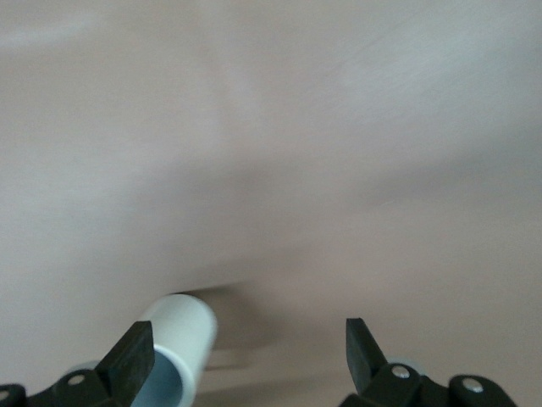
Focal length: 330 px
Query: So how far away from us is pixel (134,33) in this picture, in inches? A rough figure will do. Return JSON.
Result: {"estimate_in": 12}
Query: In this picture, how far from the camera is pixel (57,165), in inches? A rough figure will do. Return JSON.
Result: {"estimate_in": 13}
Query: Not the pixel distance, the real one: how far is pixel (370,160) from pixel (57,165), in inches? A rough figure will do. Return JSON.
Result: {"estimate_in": 13}
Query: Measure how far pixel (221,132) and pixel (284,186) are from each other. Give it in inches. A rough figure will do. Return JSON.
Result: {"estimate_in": 3}
